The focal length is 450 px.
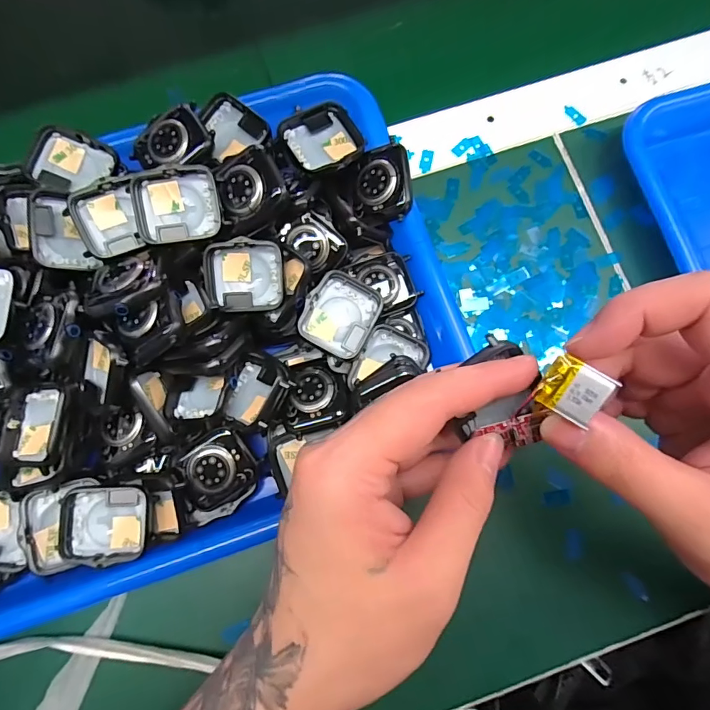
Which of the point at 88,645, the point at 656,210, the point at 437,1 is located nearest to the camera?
the point at 88,645

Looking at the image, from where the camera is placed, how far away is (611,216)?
0.964ft

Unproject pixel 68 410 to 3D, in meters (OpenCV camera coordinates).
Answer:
(-0.146, 0.028, 0.228)

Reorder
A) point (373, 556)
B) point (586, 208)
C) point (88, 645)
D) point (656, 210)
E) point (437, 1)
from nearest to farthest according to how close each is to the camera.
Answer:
point (373, 556) < point (88, 645) < point (656, 210) < point (586, 208) < point (437, 1)

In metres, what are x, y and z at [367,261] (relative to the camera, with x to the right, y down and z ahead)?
(0.007, -0.054, 0.260)

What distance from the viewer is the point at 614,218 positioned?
0.293 meters

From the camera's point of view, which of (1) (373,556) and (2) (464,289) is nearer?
(1) (373,556)

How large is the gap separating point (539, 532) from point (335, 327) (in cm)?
17.0

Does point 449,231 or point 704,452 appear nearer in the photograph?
point 704,452

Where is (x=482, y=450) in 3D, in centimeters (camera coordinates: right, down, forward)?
(4.7, 3.5, 16.5)

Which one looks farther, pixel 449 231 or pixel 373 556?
pixel 449 231

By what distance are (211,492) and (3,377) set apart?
4.68 inches

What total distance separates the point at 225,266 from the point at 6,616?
0.701 feet

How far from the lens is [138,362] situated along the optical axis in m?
0.221

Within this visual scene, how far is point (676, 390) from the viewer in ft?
0.558

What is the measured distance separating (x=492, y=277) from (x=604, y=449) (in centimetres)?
15.5

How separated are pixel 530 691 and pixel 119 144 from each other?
421 millimetres

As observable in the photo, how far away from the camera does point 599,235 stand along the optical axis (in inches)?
11.51

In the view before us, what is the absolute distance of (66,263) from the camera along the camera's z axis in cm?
24.3

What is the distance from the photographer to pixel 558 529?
0.862ft

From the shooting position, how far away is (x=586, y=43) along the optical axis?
1048 millimetres

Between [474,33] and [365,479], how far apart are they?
4.410ft

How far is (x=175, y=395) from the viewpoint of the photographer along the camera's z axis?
246 millimetres
